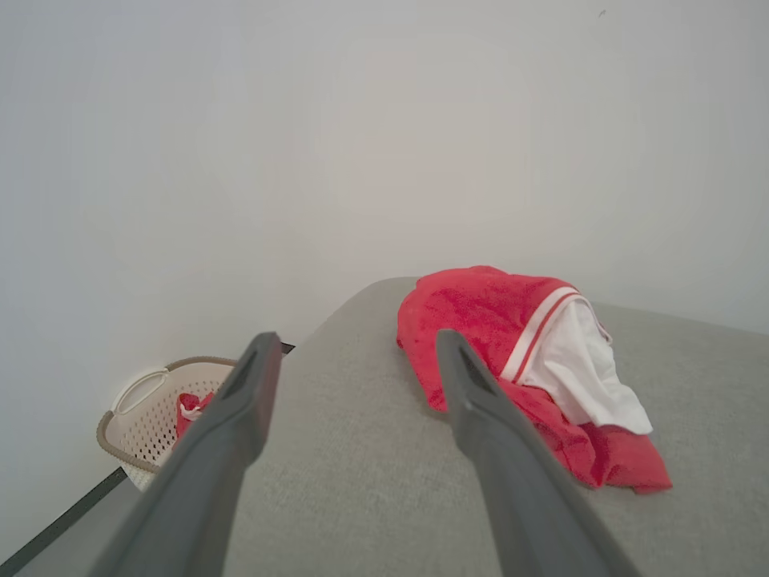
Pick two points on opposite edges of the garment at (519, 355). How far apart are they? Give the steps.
Real size ~ 20.6 cm
Endpoints: (405, 298), (650, 420)
Size in pixels = sqrt((650 - 405)**2 + (420 - 298)**2) = 274 px
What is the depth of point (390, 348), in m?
0.415
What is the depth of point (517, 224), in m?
0.647
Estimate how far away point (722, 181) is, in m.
0.516
